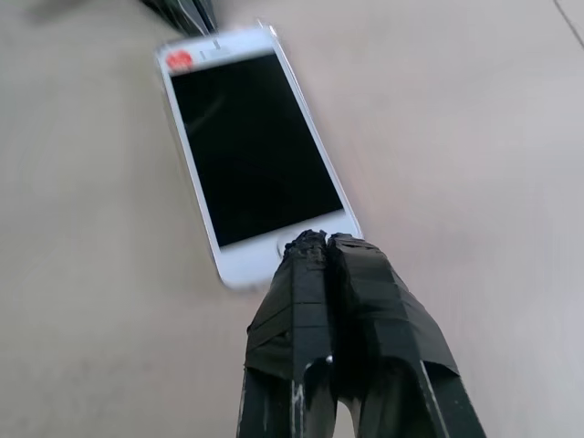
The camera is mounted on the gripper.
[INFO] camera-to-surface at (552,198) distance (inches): 6.0
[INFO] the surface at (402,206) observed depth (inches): 5.9
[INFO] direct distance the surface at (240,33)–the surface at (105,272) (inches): 4.8
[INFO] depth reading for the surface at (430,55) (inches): 6.8
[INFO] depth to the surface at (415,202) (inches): 5.9
